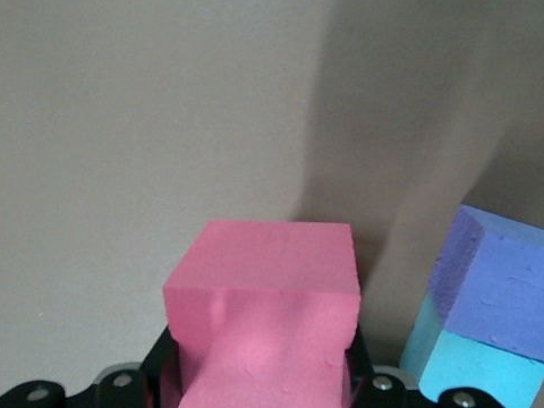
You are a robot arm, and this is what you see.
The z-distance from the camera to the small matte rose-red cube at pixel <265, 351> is 0.14 m.
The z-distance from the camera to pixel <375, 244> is 0.28 m.
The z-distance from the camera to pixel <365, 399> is 0.11 m.
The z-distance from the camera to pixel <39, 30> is 0.27 m.
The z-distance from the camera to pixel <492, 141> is 0.26 m.
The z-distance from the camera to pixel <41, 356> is 0.34 m.
